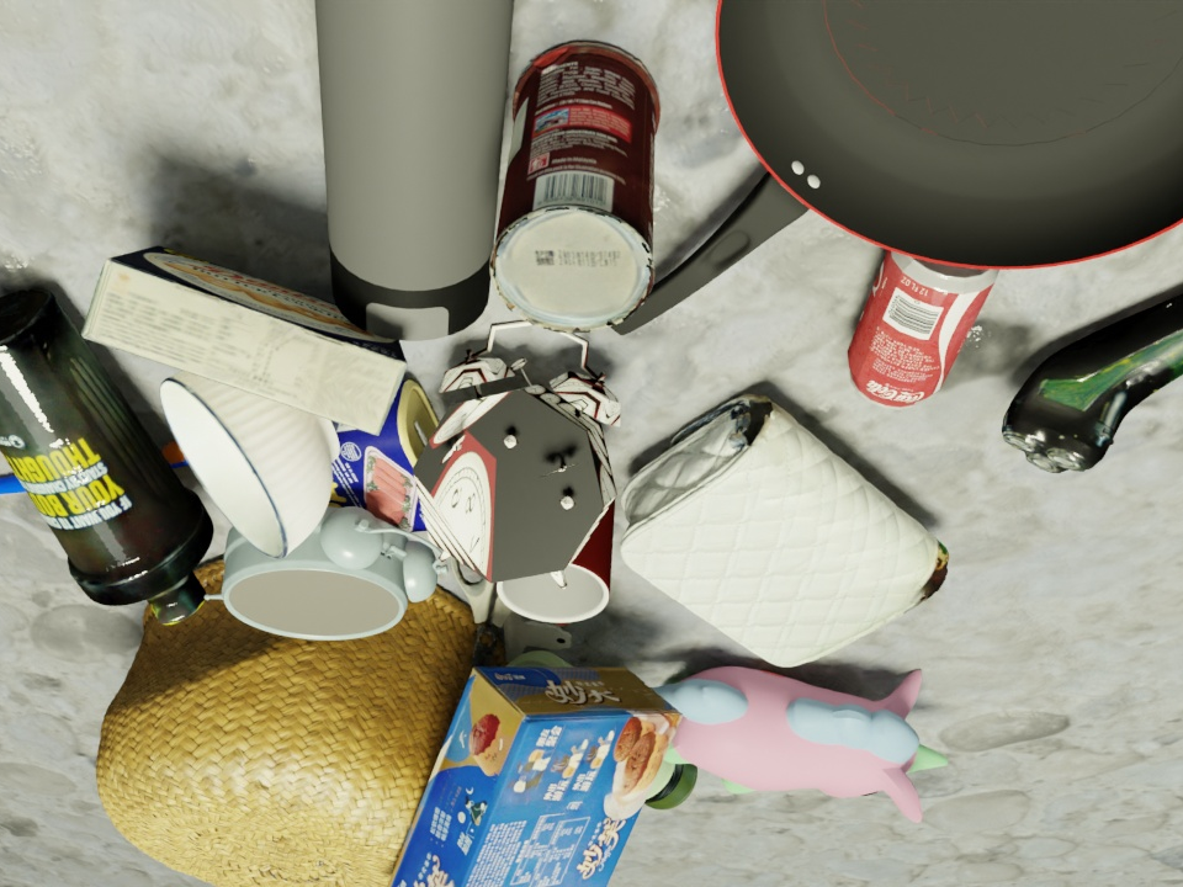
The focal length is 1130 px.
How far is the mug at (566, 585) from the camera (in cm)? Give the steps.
Endpoints: (499, 598), (614, 518)
Physical size: about 9.5 cm
Size in pixels = sqrt((614 - 499)^2 + (598 - 518)^2) = 140 px
Depth = focal length * physical size / size in pixels = 1130 * 9.5 / 140 = 76.7 cm
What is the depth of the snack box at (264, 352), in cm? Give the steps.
Endpoints: (96, 285), (400, 385)
Physical size: about 16.7 cm
Size in pixels = sqrt((400 - 96)^2 + (385 - 285)^2) = 320 px
Depth = focal length * physical size / size in pixels = 1130 * 16.7 / 320 = 59.0 cm
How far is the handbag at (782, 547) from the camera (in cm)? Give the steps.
Endpoints: (675, 436), (894, 620)
Physical size: about 18.5 cm
Size in pixels = sqrt((894 - 675)^2 + (620 - 436)^2) = 286 px
Depth = focal length * physical size / size in pixels = 1130 * 18.5 / 286 = 73.1 cm
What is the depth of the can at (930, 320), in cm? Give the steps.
Endpoints: (940, 264), (887, 405)
Physical size: about 7.9 cm
Size in pixels = sqrt((940 - 887)^2 + (405 - 264)^2) = 151 px
Depth = focal length * physical size / size in pixels = 1130 * 7.9 / 151 = 59.1 cm
